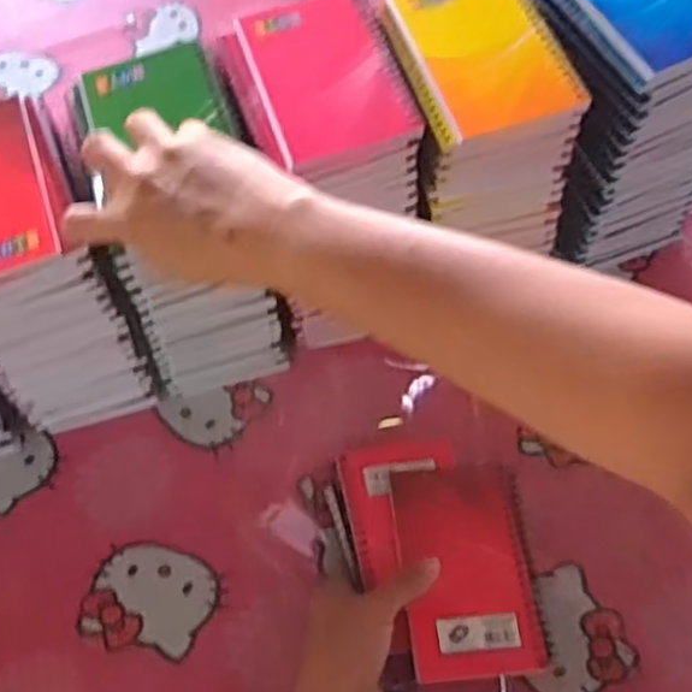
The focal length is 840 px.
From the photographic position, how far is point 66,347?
0.542 metres

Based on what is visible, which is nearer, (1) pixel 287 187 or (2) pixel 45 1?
(1) pixel 287 187

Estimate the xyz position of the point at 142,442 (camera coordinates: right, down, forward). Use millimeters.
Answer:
(-147, 70, 609)

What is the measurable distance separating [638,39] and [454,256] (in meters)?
0.257

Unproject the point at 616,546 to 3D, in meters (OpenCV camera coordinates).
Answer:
(0.177, 0.131, 0.544)

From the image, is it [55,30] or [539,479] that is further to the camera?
[55,30]

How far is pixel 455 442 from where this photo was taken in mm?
575

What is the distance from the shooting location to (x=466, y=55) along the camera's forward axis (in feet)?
1.670

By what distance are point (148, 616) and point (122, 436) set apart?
0.133m

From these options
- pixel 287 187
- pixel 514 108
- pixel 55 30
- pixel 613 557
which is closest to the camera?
pixel 287 187

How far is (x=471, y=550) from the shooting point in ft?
1.711

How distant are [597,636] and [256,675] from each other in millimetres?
217

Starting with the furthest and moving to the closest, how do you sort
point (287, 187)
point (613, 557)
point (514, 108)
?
point (613, 557), point (514, 108), point (287, 187)

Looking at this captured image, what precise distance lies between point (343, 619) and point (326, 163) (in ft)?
0.861

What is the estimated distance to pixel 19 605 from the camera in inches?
22.01

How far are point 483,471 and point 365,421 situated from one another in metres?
0.091

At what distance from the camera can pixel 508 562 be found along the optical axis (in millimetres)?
524

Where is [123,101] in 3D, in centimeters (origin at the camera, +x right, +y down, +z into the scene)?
(-15.7, -17.3, 59.1)

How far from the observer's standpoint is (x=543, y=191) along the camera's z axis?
55.0 centimetres

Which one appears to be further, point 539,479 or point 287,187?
point 539,479

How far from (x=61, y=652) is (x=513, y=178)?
421mm

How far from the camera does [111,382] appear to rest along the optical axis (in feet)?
1.945

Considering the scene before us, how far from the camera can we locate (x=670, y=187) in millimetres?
598
